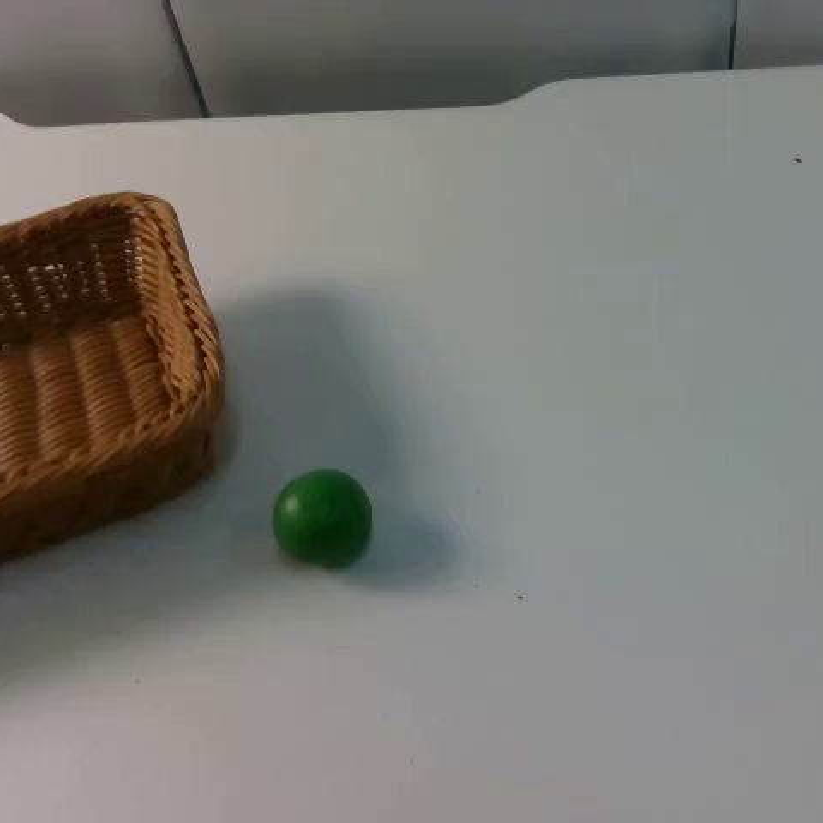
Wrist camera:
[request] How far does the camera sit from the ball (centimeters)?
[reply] 45.7 cm.
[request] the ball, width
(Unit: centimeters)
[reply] 4.4 cm.
